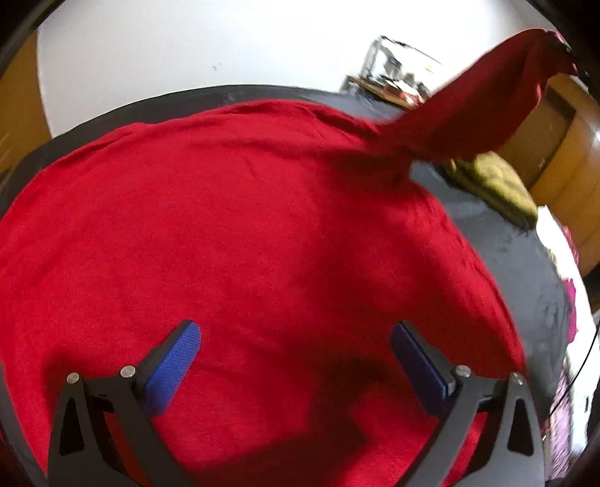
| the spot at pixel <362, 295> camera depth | 15.3 centimetres |
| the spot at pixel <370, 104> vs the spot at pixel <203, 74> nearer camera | the spot at pixel <370, 104> |
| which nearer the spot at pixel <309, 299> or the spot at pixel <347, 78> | the spot at pixel <309, 299> |
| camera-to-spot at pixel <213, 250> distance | 14.7 centimetres |
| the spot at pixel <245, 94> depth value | 33.5 centimetres |
